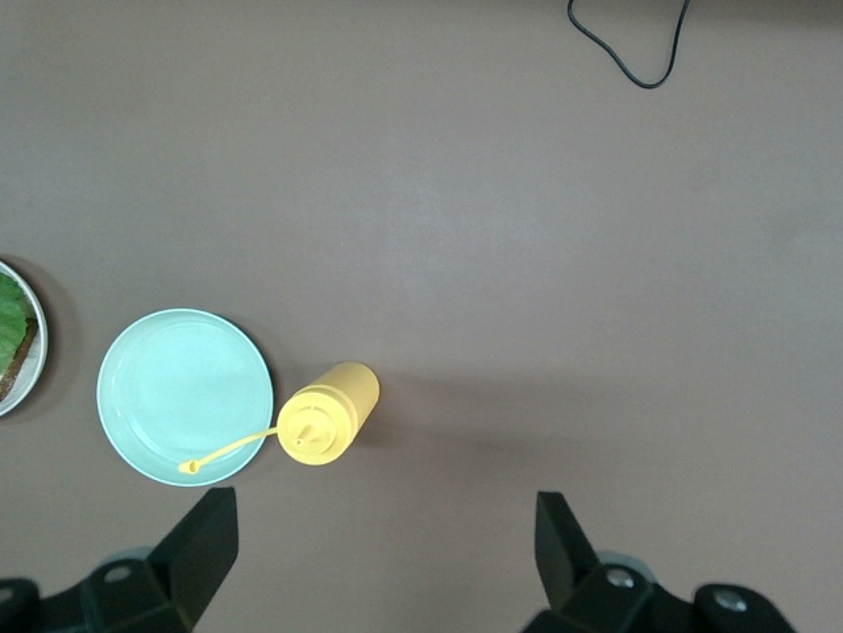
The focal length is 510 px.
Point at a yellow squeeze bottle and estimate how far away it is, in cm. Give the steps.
Location: (320, 421)
Opposite edges: (306, 388), (354, 437)
Size in pixels = sqrt((354 - 306)**2 + (437 - 388)**2) = 69 px
Actual size ~ 5.6 cm
Distance = focal length * actual size / size in pixels = 510 * 5.6 / 69 = 41.4 cm
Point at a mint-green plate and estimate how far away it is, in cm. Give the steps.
Location: (182, 385)
Opposite edges: (185, 309), (185, 485)
Size in pixels = 485 - 309 = 176 px
Actual size ~ 19.8 cm
Distance = focal length * actual size / size in pixels = 510 * 19.8 / 176 = 57.4 cm
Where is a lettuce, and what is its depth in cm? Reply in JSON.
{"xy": [13, 309], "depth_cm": 56.7}
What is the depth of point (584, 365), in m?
0.566
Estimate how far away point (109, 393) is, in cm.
56.6
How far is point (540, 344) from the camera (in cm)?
56.6
